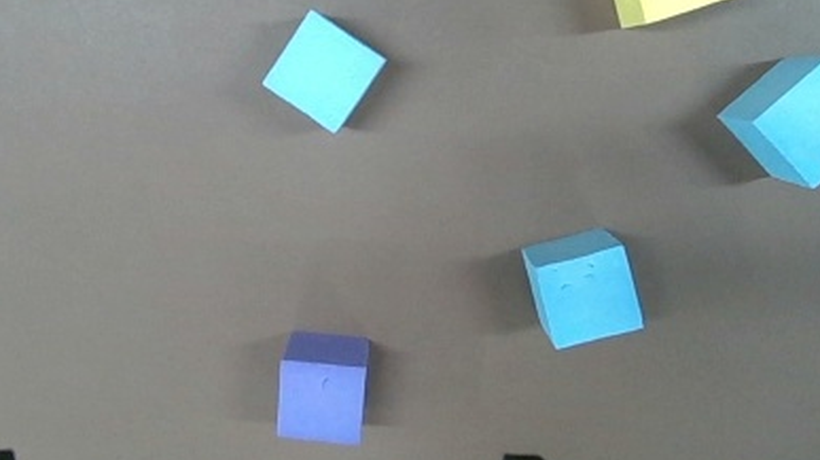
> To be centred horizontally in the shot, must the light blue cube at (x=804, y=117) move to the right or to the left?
Left
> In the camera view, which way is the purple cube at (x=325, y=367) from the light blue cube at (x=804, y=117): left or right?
Left
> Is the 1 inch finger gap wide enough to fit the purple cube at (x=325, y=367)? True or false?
False
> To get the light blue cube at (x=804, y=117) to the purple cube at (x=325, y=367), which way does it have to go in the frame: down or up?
Down
